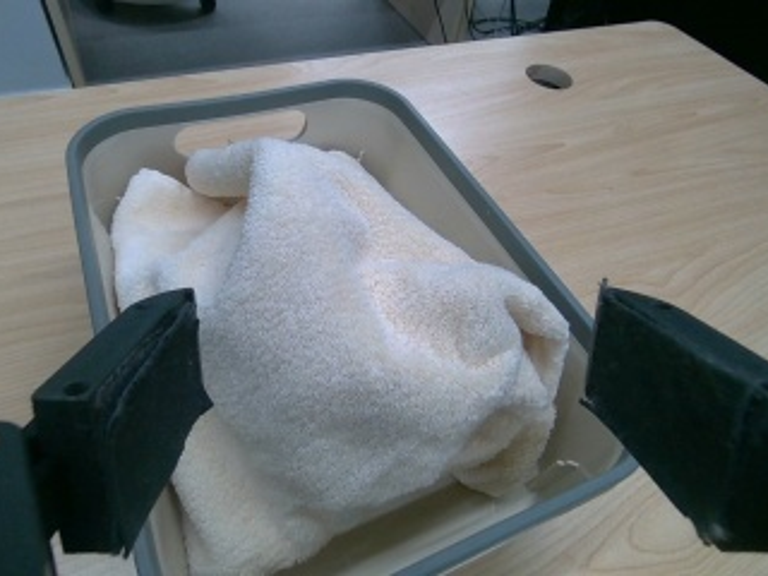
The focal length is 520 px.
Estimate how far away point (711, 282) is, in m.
0.372
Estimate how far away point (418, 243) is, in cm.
22.6
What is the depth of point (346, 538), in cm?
23.9
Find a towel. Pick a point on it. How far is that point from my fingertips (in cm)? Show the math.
Where the fingertips would meet: at (385, 322), depth ≈ 11.4 cm
Towel: at (385, 346), depth ≈ 17.3 cm
Forward = object depth − fingertip depth = 17.3 − 11.4 = 5.9 cm
Right of the fingertips ≈ 0.5 cm
Down from the fingertips ≈ 1.2 cm
Total distance = √(forward² + right² + down²) = √(5.9² + 0.5² + 1.2²) = 6.0 cm
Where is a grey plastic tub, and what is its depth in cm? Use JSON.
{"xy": [342, 114], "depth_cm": 33.7}
